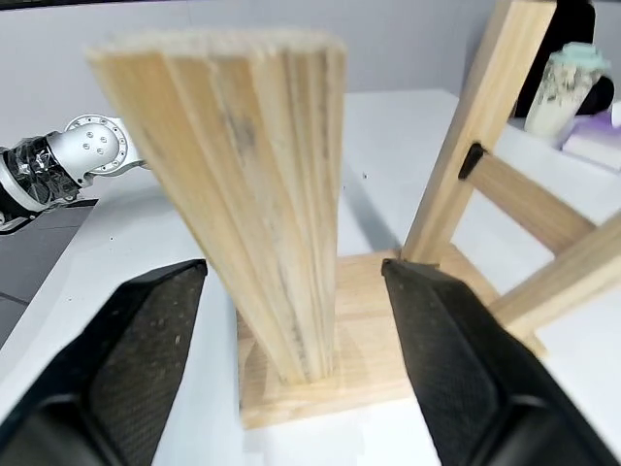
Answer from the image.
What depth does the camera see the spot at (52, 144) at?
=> around 27.7 centimeters
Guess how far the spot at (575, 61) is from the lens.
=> around 49.5 centimeters
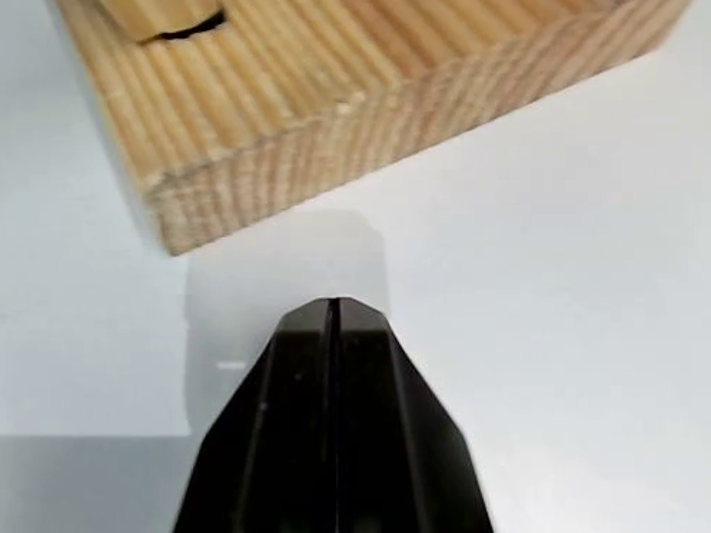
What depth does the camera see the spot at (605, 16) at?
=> around 12.6 centimeters
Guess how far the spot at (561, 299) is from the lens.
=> around 11.1 centimeters
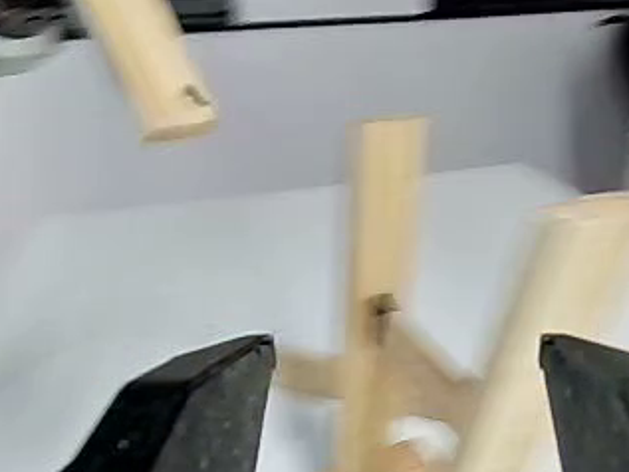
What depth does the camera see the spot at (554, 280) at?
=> around 17.6 centimeters
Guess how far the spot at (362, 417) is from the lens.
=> around 33.2 centimeters
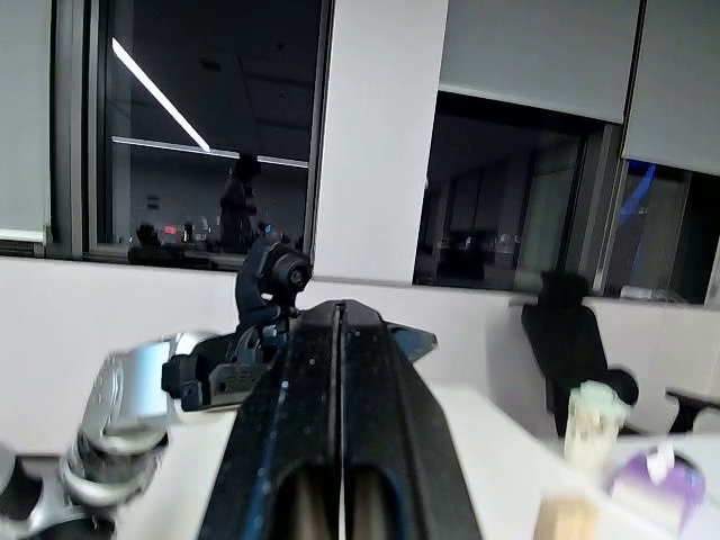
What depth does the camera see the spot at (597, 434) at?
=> around 62.8 centimeters
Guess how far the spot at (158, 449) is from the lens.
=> around 29.0 centimeters
